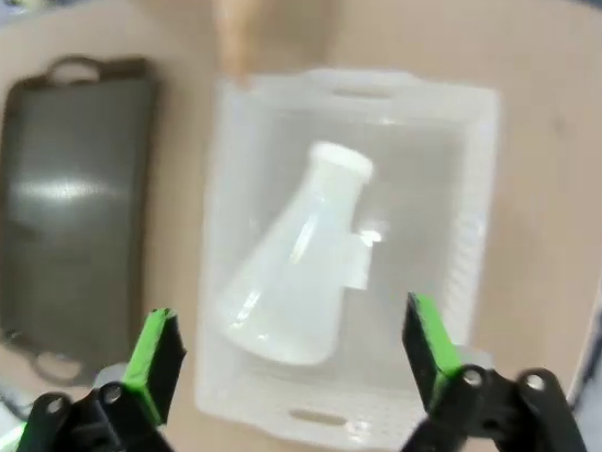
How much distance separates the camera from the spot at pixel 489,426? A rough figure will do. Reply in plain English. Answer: Roughly 9 centimeters from the viewpoint.
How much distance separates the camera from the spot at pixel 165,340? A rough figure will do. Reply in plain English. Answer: Roughly 12 centimeters from the viewpoint.
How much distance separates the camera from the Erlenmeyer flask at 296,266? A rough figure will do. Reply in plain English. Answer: Roughly 31 centimeters from the viewpoint.
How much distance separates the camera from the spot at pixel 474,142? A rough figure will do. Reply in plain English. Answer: Roughly 30 centimeters from the viewpoint.
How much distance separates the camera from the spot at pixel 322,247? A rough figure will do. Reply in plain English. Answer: Roughly 32 centimeters from the viewpoint.
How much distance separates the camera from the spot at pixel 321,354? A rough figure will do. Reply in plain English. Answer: Roughly 30 centimeters from the viewpoint.
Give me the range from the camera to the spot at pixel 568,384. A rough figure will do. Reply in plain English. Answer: Roughly 31 centimeters.
